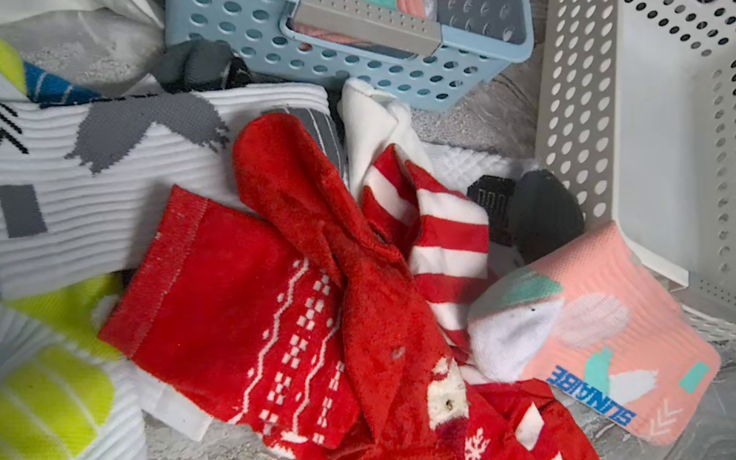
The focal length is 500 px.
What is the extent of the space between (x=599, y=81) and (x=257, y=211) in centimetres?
25.9

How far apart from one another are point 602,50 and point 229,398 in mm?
331

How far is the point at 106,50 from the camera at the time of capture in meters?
0.284

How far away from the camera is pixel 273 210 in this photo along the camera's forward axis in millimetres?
227

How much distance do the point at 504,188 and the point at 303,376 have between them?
203 mm

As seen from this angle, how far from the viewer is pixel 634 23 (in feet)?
1.667

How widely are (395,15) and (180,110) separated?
11.7 centimetres

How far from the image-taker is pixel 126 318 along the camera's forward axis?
197mm

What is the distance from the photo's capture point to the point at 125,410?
0.204 meters

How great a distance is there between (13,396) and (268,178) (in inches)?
5.16

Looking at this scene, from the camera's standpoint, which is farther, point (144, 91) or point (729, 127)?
point (729, 127)

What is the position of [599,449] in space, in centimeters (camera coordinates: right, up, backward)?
(16.4, -14.8, -35.0)

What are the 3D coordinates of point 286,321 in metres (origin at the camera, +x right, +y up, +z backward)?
(-0.037, -0.039, -0.221)

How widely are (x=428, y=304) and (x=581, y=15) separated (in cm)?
26.9

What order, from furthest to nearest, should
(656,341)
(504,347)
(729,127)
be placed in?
(729,127), (656,341), (504,347)

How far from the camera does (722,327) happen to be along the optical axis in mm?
359

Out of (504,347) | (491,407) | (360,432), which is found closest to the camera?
(360,432)

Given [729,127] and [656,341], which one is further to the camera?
[729,127]

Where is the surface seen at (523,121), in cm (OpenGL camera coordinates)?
(12.3, 7.9, -41.7)

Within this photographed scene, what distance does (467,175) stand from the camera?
1.219ft

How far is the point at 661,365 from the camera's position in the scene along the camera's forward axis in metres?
0.349

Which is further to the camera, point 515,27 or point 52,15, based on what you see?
point 515,27

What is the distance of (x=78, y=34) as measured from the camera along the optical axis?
27.9cm
